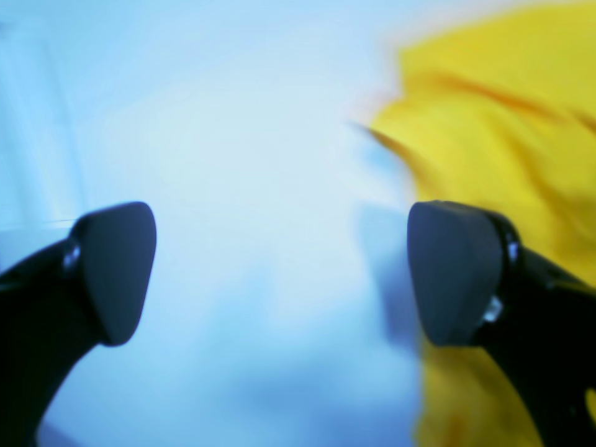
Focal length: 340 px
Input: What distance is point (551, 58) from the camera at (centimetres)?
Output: about 13.5 centimetres
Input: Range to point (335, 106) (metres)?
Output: about 0.187 metres
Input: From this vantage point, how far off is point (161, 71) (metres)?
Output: about 0.254 metres
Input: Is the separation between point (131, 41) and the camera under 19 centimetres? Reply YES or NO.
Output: NO
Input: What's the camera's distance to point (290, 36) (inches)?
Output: about 7.7 inches
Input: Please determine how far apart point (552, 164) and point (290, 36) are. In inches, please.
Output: about 5.8 inches
